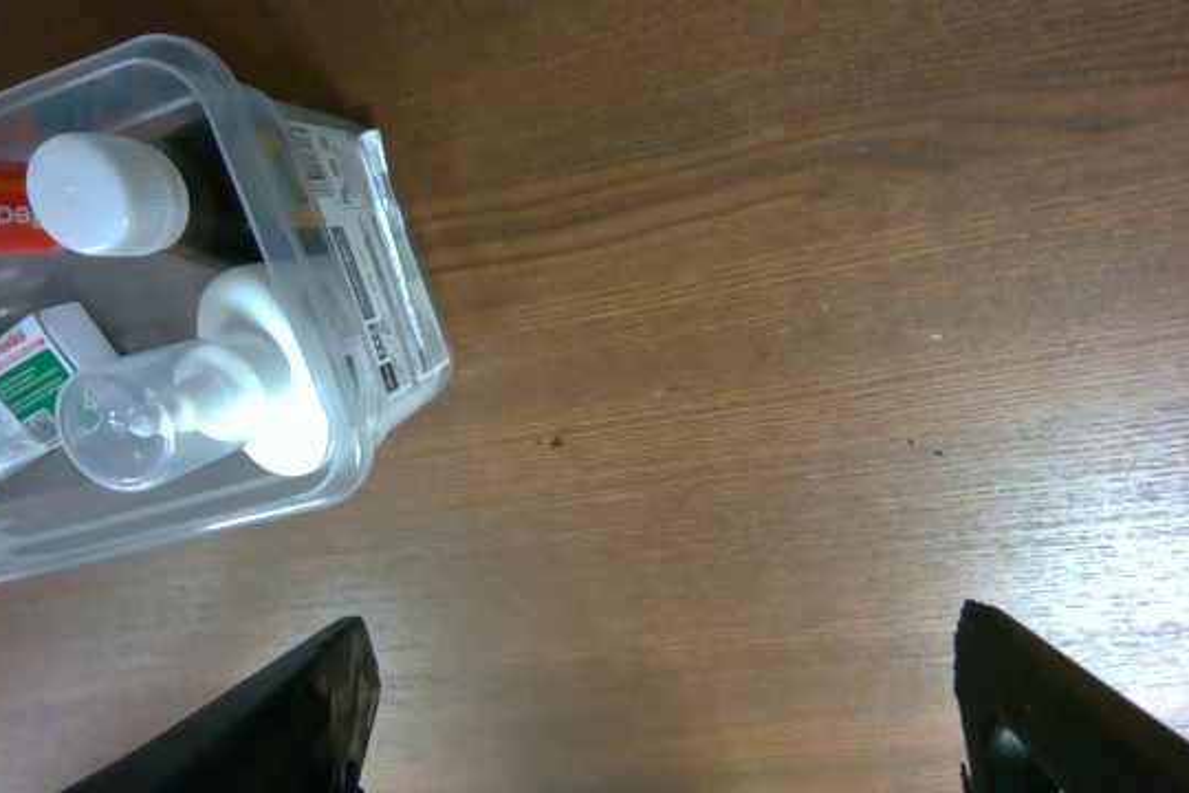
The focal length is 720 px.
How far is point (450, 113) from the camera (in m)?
0.272
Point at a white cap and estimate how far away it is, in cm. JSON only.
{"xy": [106, 190], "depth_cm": 17.6}
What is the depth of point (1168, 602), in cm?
27.8
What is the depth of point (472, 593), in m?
0.329
